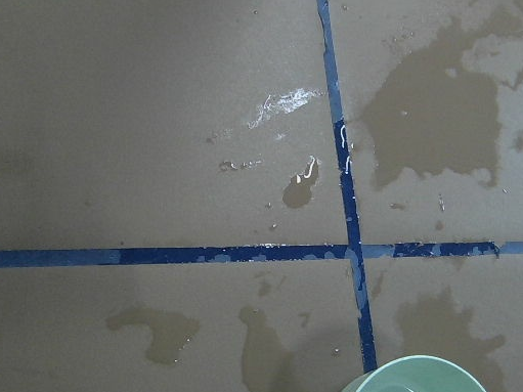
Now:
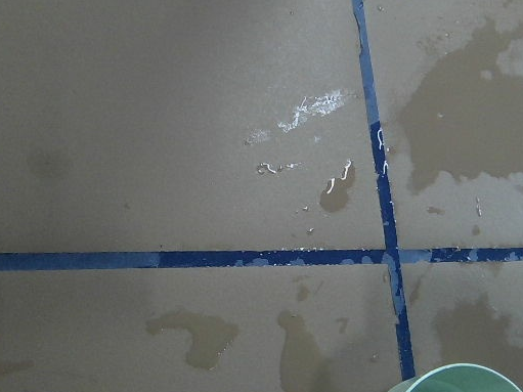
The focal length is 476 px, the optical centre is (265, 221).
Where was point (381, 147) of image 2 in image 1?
[344, 145]
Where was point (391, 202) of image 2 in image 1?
[354, 198]
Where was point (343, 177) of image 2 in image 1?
[306, 174]
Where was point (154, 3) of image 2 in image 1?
[116, 2]
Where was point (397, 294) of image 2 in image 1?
[360, 288]
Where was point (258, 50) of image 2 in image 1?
[221, 49]
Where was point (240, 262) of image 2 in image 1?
[201, 258]
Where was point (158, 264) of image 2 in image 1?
[118, 261]
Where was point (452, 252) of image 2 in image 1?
[415, 247]
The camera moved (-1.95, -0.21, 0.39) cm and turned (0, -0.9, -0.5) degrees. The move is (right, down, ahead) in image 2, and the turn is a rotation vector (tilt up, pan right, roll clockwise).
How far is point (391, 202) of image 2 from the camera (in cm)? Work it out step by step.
Match in image 1: (354, 198)
Lens distortion: small
Without the rotation = (354, 198) rotated by (0, 0.9, 0.5) degrees = (362, 199)
Parallax in x = 362 - 391 = -29 px
Pixels from centre = 362 - 265 = 97 px
Depth = (focal length * move right - pixels from centre * move ahead) / parallax = (476 * (-1.95) - 97 * 0.39) / (-29) = (-928.2 - 37.83) / (-29) = -966.03 / (-29) = 33.3 cm
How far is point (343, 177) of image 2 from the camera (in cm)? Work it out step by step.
Match in image 1: (306, 174)
Lens distortion: small
Without the rotation = (306, 174) rotated by (0, 0.9, 0.5) degrees = (314, 174)
Parallax in x = 314 - 343 = -29 px
Pixels from centre = 314 - 265 = 49 px
Depth = (focal length * move right - pixels from centre * move ahead) / parallax = (476 * (-1.95) - 49 * 0.39) / (-29) = (-928.2 - 19.11) / (-29) = -947.31 / (-29) = 32.7 cm
